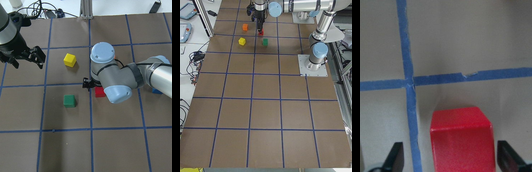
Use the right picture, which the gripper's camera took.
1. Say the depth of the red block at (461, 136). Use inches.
5.2 inches
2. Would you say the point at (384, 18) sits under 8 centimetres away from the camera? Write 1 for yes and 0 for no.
0
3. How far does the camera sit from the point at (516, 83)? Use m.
0.175 metres
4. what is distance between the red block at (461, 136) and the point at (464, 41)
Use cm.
9.1 centimetres
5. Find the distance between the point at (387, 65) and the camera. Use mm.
169 millimetres
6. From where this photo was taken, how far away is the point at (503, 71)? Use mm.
173 millimetres
